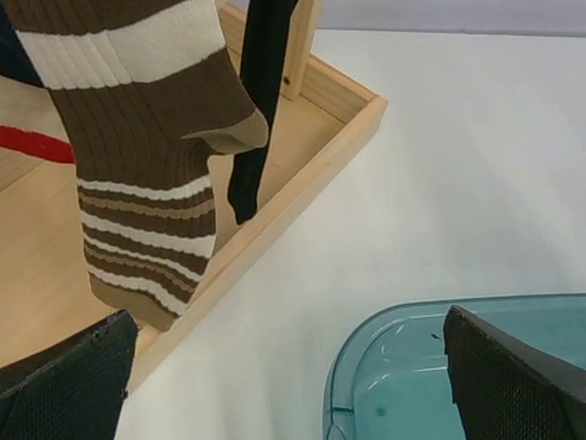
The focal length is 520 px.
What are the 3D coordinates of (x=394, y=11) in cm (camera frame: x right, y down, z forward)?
(13.8, -28.3, 72.4)

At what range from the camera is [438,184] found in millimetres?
578

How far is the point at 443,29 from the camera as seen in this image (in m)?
0.759

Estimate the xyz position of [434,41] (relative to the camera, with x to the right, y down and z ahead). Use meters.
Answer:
(0.192, -0.242, 0.722)

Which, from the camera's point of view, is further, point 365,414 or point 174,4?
point 365,414

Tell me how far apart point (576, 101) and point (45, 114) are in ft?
2.173

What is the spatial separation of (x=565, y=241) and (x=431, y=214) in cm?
15.3

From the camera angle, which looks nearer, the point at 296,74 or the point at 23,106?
the point at 23,106

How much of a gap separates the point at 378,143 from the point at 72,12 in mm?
459

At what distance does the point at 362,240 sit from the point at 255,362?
16.7 cm

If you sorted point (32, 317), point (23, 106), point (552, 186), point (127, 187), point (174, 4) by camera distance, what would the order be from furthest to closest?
point (552, 186) → point (32, 317) → point (23, 106) → point (127, 187) → point (174, 4)

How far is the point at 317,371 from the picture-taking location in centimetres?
43.6

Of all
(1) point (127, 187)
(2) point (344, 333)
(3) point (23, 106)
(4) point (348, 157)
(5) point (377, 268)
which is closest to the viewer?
(1) point (127, 187)

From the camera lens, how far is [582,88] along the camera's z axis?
0.721 m

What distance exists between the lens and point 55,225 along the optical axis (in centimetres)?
46.5

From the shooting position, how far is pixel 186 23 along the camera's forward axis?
0.595ft

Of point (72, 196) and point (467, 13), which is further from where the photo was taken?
point (467, 13)

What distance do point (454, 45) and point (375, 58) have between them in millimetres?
126

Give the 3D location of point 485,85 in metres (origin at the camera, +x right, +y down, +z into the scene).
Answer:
(0.252, -0.175, 0.688)

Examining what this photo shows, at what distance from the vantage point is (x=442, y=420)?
1.405ft

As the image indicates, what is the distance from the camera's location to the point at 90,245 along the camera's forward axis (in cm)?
30.3

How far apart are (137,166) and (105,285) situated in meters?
0.134

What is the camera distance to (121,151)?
0.747ft
